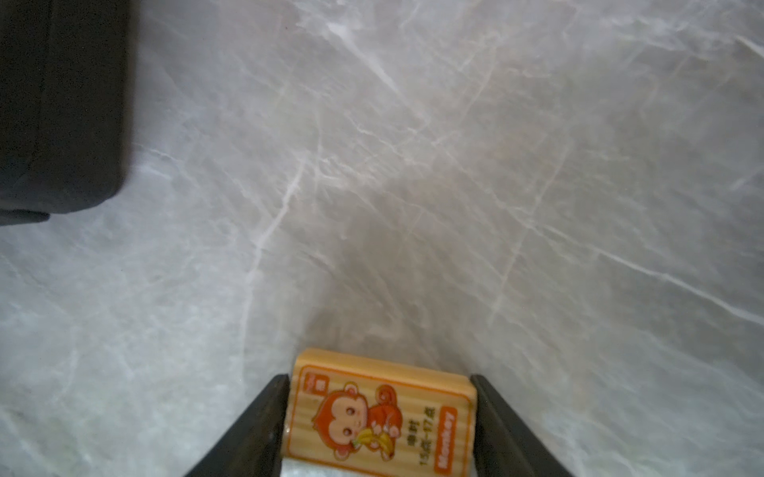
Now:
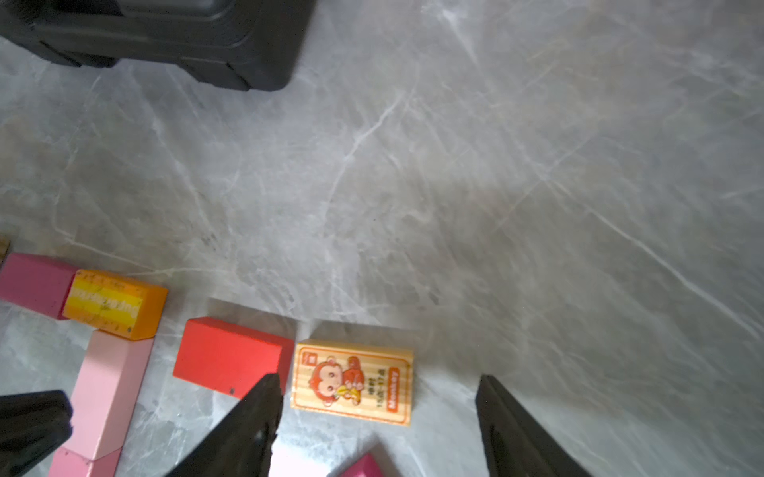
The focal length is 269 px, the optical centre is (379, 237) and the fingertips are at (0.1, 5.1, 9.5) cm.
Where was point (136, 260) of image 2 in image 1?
out of view
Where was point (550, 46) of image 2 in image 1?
[480, 45]
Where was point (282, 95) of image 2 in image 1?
[118, 205]
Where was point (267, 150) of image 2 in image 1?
[116, 302]
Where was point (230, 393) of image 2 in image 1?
out of view
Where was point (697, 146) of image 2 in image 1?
[685, 134]
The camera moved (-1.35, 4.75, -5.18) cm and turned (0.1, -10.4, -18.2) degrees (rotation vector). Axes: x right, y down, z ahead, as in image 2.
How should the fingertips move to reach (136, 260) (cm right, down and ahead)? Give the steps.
Match in image 1: out of view, so can't triangulate
Depth by eye ~ 18.1 cm
Right of the camera ~ -16.4 cm
Down from the camera ~ 1.4 cm
From the fingertips = (right, down, depth) - fingertips = (-16.4, 1.4, 18.1) - (0.1, 5.1, 9.5) = (-16.5, -3.7, 8.6) cm
Between the fingers? no
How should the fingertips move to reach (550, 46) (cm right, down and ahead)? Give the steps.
Match in image 1: (480, 45)
Lens distortion: small
With the camera's turn undone = (480, 45) rotated by (-0.1, 10.4, 18.2) degrees = (604, 78)
Parallax in x = 604 - 550 = 54 px
Pixels from centre = 604 - 379 = 225 px
Depth = (focal length * move right - pixels from centre * move ahead) / parallax = (269 * (-1.35) - 225 * (-5.18)) / 54 = (-363.15 - (-1165.5)) / 54 = 802.35 / 54 = 14.9 cm
Right of the camera ~ 9.5 cm
Down from the camera ~ -9.9 cm
From the fingertips = (right, down, depth) - fingertips = (9.5, -9.9, 14.9) - (0.1, 5.1, 9.5) = (9.4, -15.0, 5.4) cm
Between the fingers? no
